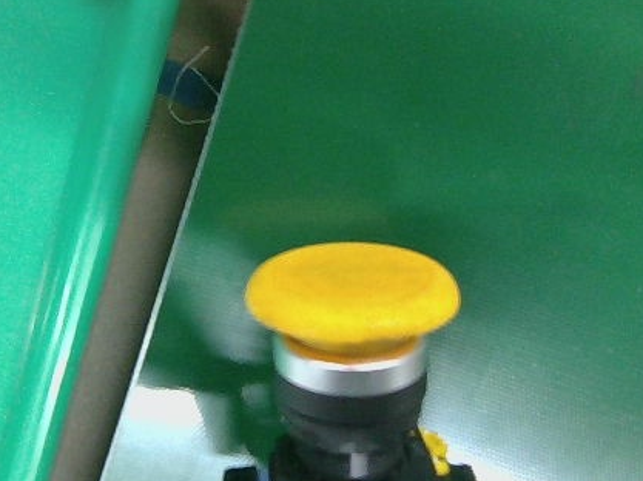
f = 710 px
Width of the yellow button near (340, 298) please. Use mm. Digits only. 40
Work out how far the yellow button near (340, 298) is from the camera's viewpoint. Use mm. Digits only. 130
